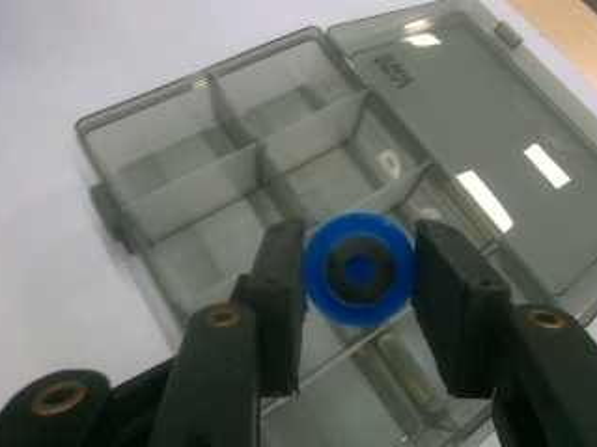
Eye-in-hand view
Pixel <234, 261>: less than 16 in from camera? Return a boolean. true
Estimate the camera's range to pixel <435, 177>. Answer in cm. 19.2
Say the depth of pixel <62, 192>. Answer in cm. 21.3
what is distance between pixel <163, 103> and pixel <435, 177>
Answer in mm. 134
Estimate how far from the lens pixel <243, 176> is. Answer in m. 0.199
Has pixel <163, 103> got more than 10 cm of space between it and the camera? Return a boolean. true
